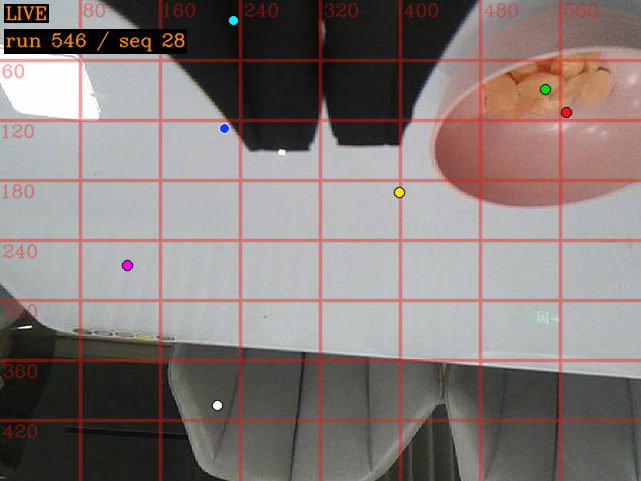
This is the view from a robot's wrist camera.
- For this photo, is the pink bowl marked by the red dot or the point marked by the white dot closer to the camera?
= pink bowl marked by the red dot
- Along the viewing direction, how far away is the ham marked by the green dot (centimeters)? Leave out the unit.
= 34.7
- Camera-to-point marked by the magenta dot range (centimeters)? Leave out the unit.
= 64.1
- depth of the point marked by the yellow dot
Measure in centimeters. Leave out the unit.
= 48.3
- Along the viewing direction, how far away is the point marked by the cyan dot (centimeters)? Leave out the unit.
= 8.5
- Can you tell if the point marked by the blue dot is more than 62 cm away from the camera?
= No
